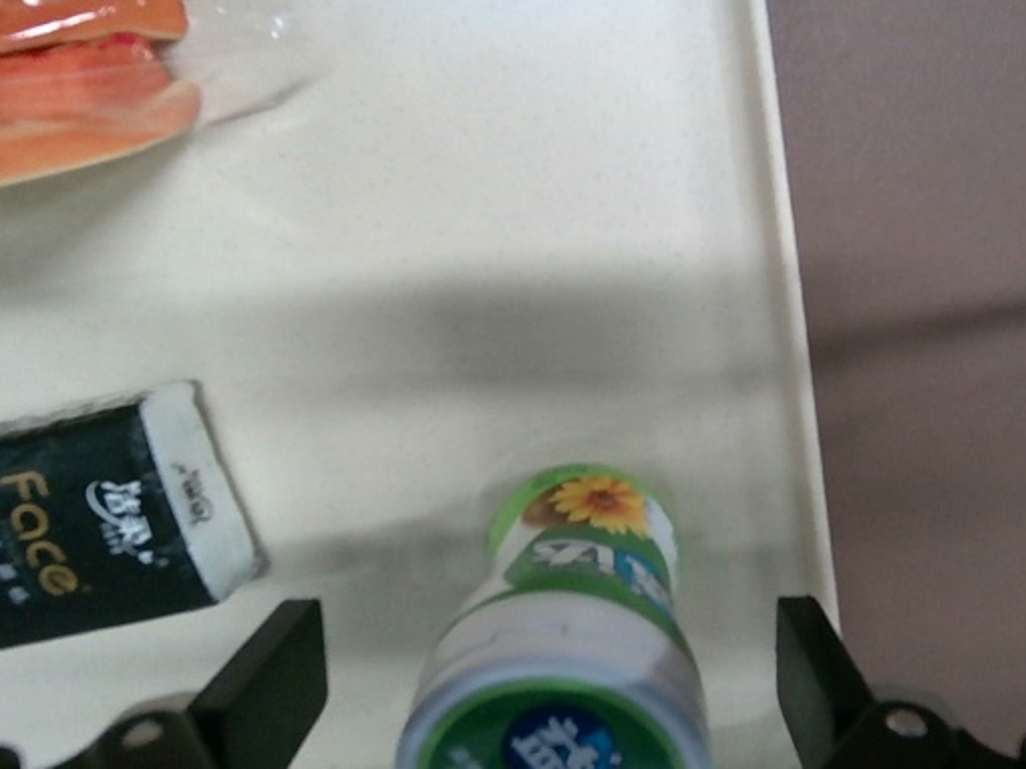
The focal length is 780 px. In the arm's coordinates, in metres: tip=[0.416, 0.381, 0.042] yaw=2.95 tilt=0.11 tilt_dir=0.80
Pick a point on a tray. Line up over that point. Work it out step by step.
Tray: pixel (491, 256)
Where the gripper would land: (557, 605)
Error right in the picture ≈ -0.020 m
Error up in the picture ≈ 0.063 m
Picture right, in the arm's axes = (cos(yaw), sin(yaw)) = (cos(2.95), sin(2.95)) = (-0.982, 0.190)
Picture up, in the arm's axes = (-sin(yaw), cos(yaw)) = (-0.190, -0.982)
Move = error right × picture right + error up × picture up = -0.020 × (-0.982, 0.190) + 0.063 × (-0.190, -0.982) = (0.008, -0.066) m
Goal = tip + move = (0.416, 0.381) + (0.008, -0.066) = (0.424, 0.315) m
Distance to move = √(0.008² + (-0.066)²) = 0.066 m
Already lined up (within 0.02 m)? 0.066 ≥ 0.02, so no
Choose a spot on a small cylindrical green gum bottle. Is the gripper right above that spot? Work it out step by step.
Small cylindrical green gum bottle: pixel (560, 705)
Where the gripper would land: (557, 605)
Error right in the picture ≈ 0.005 m
Error up in the picture ≈ 0.003 m
Picture right, in the arm's axes = (cos(yaw), sin(yaw)) = (cos(2.95), sin(2.95)) = (-0.982, 0.190)
Picture up, in the arm's axes = (-sin(yaw), cos(yaw)) = (-0.190, -0.982)
Move = error right × picture right + error up × picture up = 0.005 × (-0.982, 0.190) + 0.003 × (-0.190, -0.982) = (-0.005, -0.002) m
Goal = tip + move = (0.416, 0.381) + (-0.005, -0.002) = (0.411, 0.379) m
Distance to move = √((-0.005)² + (-0.002)²) = 0.005 m
Lined up (within 0.02 m)? 0.005 < 0.02, so yes
